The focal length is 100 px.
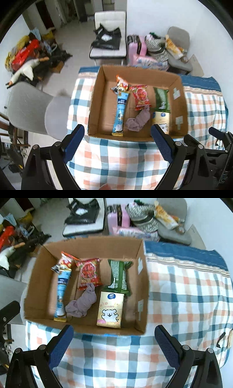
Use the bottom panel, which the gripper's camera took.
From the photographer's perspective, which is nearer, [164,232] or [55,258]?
[55,258]

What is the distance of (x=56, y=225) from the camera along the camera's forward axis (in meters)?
1.431

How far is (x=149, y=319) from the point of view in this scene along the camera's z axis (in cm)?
29.8

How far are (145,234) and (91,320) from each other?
96.3cm

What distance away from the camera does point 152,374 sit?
252 millimetres

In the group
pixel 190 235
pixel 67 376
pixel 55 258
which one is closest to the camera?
pixel 67 376

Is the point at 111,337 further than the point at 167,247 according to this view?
No

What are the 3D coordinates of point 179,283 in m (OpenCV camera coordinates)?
(0.238, -0.038, 0.325)

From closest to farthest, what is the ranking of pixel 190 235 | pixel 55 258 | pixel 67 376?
1. pixel 67 376
2. pixel 55 258
3. pixel 190 235

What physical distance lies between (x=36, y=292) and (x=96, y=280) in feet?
0.692

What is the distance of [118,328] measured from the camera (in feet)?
0.854

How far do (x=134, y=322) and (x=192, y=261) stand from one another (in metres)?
0.379

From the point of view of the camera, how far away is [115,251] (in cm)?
31.3

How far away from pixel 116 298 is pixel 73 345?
0.199 m

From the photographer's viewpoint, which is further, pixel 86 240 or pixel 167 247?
pixel 167 247

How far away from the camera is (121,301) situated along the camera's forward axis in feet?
0.880

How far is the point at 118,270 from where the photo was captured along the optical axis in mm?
289

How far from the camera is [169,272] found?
0.335m

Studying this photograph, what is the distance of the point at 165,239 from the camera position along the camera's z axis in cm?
81.8

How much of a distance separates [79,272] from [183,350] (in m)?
0.359

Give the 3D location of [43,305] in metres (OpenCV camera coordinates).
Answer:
(-0.260, 0.043, 0.291)

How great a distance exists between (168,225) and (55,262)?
1026mm

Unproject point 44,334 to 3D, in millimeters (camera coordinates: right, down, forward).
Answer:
(-258, 148, 275)
